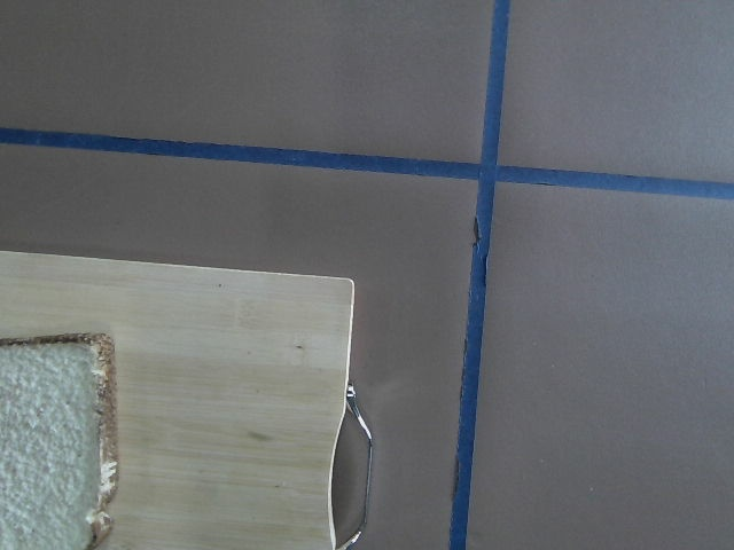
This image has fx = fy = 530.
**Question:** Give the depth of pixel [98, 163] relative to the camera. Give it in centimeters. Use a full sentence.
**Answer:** From where the picture was taken, pixel [98, 163] is about 34.0 centimeters away.

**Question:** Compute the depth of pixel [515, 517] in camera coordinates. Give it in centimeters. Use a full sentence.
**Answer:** Looking through the camera, pixel [515, 517] is about 32.9 centimeters away.

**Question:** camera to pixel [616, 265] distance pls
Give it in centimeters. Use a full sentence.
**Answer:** The estimated depth of pixel [616, 265] from the camera is 33.3 centimeters.

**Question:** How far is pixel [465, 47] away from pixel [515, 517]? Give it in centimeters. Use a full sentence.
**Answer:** The distance separating pixel [465, 47] and pixel [515, 517] is roughly 29.8 centimeters.

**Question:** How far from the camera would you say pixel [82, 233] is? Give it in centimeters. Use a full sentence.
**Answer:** From the viewpoint of this photo, pixel [82, 233] is 33.9 centimeters away.

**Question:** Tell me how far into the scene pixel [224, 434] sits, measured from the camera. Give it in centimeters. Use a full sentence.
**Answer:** Along the camera's viewing axis, pixel [224, 434] is 31.7 centimeters out.

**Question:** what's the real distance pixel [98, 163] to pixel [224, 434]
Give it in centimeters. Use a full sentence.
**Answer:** A string stretched from pixel [98, 163] to pixel [224, 434] would measure 19.0 centimeters.

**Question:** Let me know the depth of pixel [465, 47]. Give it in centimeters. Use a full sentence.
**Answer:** The depth of pixel [465, 47] is 33.9 centimeters.

